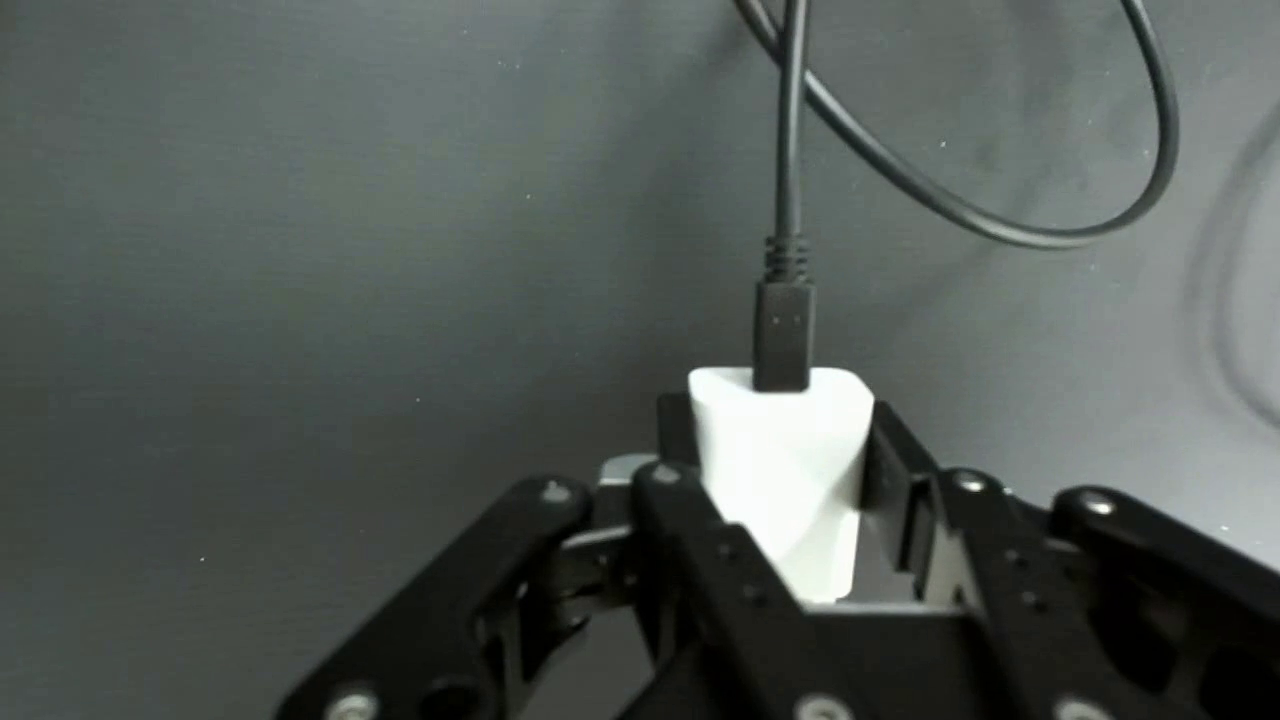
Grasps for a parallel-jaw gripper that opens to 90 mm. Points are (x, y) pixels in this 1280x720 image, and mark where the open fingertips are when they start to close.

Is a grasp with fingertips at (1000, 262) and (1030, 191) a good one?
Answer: Yes

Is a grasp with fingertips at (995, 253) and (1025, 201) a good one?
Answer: Yes

